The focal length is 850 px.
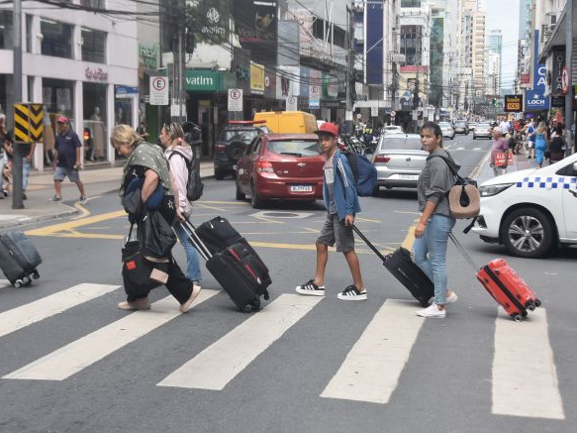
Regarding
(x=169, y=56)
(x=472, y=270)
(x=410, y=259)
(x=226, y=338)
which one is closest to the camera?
(x=226, y=338)

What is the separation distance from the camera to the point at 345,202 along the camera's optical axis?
862 centimetres

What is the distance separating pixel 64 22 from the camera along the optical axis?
96.3ft

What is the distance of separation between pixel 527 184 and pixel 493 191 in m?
0.53

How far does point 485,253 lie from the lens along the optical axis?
1226 cm

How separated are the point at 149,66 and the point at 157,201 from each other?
30.0m

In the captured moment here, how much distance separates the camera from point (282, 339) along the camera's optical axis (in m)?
7.16

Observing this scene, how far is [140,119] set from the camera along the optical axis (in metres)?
35.8

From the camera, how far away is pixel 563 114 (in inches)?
1431

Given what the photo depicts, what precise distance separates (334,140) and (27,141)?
33.2ft

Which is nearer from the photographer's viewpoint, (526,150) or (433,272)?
(433,272)

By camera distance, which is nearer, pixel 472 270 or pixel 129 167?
pixel 129 167

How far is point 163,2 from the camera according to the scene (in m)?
36.0

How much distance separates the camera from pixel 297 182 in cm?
1739

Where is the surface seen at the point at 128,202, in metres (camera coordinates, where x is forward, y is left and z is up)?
(7.97, 1.51, 0.13)

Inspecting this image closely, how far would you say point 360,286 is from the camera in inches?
351

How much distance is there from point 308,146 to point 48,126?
13.4 meters

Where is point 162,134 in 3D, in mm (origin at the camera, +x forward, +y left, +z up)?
(9210, 1366, 892)

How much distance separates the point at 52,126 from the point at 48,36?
3.02m

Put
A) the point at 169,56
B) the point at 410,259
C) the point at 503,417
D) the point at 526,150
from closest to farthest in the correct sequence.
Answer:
the point at 503,417 < the point at 410,259 < the point at 169,56 < the point at 526,150

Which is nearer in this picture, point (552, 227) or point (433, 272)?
point (433, 272)

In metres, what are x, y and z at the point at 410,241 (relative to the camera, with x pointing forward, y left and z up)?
(13.13, -1.89, -0.38)

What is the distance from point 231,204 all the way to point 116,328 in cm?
1142
